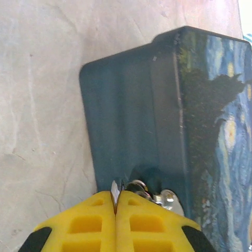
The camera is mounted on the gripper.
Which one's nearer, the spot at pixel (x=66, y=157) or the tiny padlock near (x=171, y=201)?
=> The tiny padlock near (x=171, y=201)
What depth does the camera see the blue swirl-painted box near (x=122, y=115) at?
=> 11.8 cm
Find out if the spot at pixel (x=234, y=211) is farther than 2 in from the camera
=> Yes
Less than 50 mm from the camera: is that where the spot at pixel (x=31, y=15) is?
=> No
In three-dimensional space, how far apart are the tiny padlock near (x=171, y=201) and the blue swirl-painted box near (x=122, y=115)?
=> 5.2 cm
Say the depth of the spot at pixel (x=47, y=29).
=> 12.0 cm
